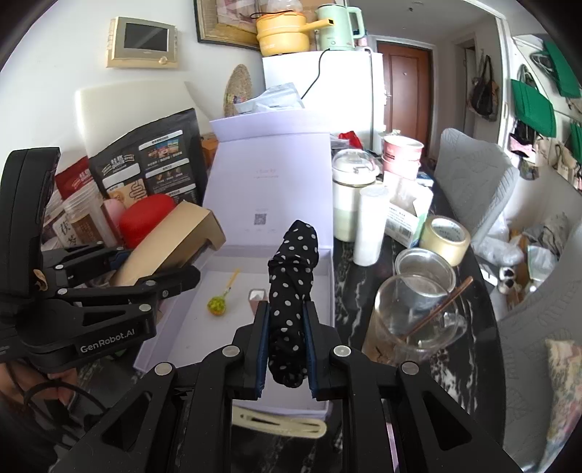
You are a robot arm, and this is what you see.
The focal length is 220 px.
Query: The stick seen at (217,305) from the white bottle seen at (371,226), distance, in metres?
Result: 0.254 metres
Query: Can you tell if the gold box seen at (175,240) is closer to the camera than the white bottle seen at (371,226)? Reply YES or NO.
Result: YES
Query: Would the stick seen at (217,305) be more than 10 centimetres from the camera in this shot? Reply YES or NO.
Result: YES
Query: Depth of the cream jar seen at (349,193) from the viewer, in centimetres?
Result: 34.6 centimetres
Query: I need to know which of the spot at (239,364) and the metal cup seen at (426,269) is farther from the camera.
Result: the metal cup seen at (426,269)
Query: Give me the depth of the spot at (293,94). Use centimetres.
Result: 45.4 centimetres
